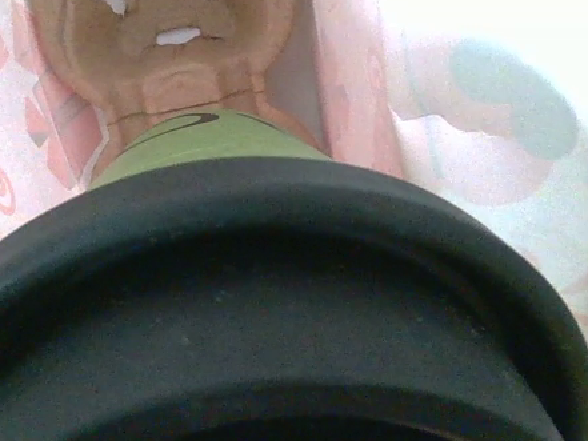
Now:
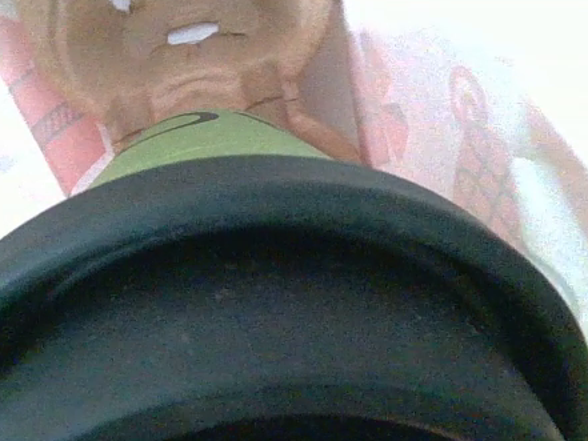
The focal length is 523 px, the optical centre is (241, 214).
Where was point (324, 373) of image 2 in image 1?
on the gripper
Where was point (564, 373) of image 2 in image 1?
on the gripper
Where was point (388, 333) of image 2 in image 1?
on the gripper
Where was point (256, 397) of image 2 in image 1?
on the gripper
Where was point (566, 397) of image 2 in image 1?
on the gripper
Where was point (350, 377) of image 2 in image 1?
on the gripper
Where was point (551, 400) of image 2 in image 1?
on the gripper
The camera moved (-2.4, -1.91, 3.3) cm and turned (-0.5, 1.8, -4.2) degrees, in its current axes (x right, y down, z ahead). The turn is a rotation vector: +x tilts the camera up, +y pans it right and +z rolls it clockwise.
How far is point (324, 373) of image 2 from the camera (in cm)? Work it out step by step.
In image 1: it moves with the camera, so can't triangulate
Depth by eye: about 4.6 cm
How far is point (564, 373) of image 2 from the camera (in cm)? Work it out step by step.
In image 1: it moves with the camera, so can't triangulate
Depth by eye: about 6.5 cm
